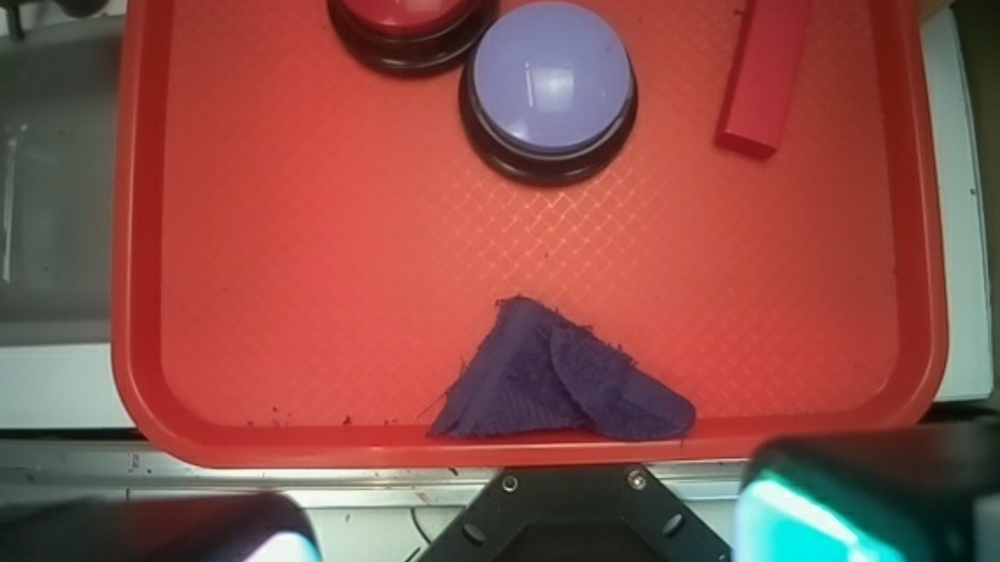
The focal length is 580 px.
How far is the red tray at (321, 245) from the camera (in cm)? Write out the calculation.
Real size ≈ 41.2 cm
Edge pixels: (118, 181), (934, 181)
Size in the image = 934 - 118 = 816 px
Depth = focal length * real size / size in the image = 580 * 41.2 / 816 = 29.3 cm
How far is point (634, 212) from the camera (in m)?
0.296
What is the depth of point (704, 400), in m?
0.292
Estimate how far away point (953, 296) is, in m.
0.301
